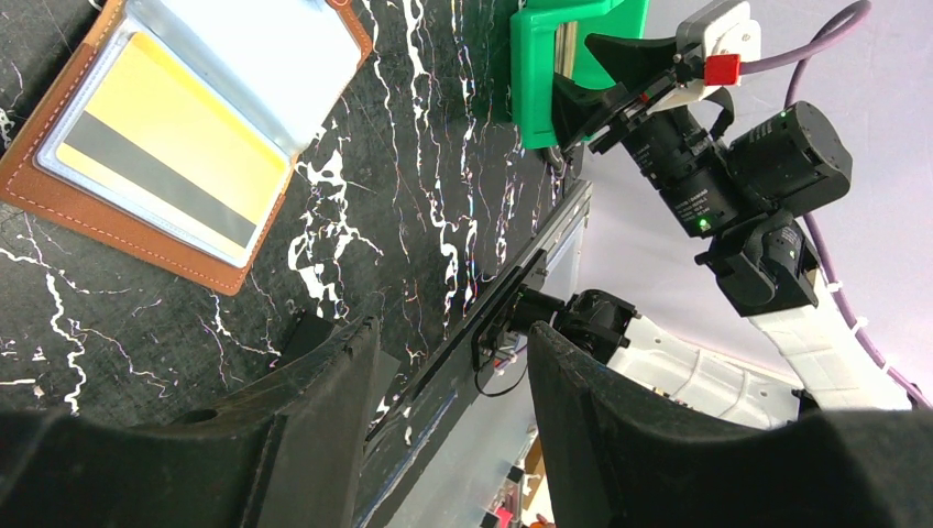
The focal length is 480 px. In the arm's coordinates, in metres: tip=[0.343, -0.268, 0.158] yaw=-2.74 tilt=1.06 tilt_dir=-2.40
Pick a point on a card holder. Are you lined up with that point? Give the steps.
Card holder: pixel (33, 191)
Spot straight below the gripper: (196, 226)
Gap right in the picture: about -0.045 m
Gap up in the picture: about 0.032 m
Picture right, in the arm's axes = (cos(yaw), sin(yaw)) = (cos(-2.74), sin(-2.74)) = (-0.920, -0.391)
Picture up, in the arm's axes = (-sin(yaw), cos(yaw)) = (0.391, -0.920)
Move = gap right * picture right + gap up * picture up = -0.045 * (-0.920, -0.391) + 0.032 * (0.391, -0.920) = (0.054, -0.012) m
Goal = tip + move = (0.343, -0.268) + (0.054, -0.012) = (0.397, -0.280) m
Length of the move = sqrt(0.054^2 + (-0.012)^2) = 0.055 m
Lined up (within 0.02 m)? 0.055 >= 0.02, so no
